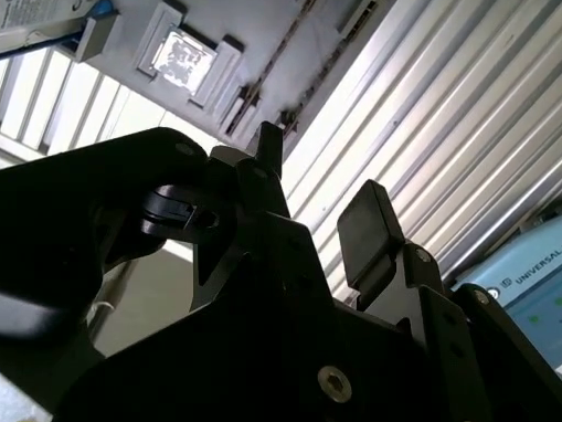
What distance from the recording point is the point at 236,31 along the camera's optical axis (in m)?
0.310

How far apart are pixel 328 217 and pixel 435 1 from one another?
195 mm

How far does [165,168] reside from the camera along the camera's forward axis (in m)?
0.098

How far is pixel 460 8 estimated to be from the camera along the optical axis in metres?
0.301

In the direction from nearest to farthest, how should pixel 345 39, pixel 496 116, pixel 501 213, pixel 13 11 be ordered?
pixel 13 11
pixel 345 39
pixel 496 116
pixel 501 213

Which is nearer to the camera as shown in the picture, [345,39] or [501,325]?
[501,325]

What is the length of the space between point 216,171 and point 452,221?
0.333 meters

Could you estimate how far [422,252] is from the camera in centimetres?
12.3

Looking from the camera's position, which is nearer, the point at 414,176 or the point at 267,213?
the point at 267,213

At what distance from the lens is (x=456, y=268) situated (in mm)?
422

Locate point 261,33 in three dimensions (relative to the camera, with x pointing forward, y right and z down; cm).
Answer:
(31.0, -1.4, -12.8)

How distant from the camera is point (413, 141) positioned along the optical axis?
14.02 inches

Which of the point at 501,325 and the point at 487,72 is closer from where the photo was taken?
the point at 501,325

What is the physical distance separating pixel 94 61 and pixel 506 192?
1.168ft

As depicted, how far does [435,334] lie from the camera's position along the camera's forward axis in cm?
8.3

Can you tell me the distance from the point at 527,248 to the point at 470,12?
0.650 ft

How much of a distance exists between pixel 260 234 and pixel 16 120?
35.3 cm

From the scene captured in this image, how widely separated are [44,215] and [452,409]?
72 mm

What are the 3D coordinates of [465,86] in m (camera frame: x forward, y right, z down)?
(0.330, 0.144, -0.097)

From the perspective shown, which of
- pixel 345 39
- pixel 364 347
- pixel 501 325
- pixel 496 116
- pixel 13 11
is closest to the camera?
pixel 364 347

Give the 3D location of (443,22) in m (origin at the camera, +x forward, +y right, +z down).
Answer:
(0.307, 0.119, -0.138)

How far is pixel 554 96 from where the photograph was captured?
0.331 meters

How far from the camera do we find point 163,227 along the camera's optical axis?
0.101m
